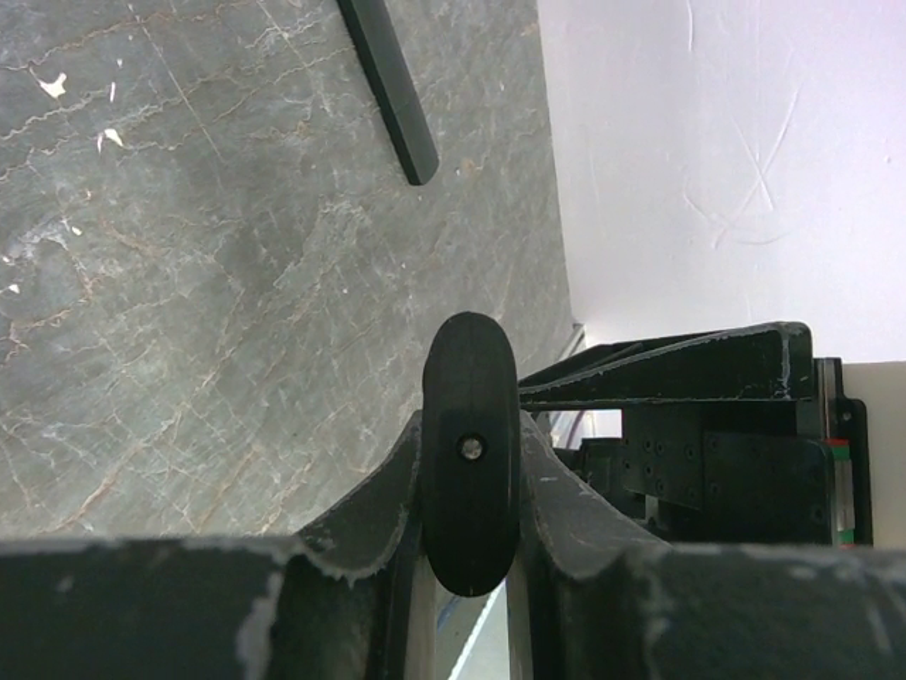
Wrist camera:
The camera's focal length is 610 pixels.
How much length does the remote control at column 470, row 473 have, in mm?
44 mm
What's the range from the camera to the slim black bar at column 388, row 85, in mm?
403 mm
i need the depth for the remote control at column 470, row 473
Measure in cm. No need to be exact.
9 cm
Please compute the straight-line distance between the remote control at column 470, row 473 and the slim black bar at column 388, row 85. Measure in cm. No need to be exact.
37 cm
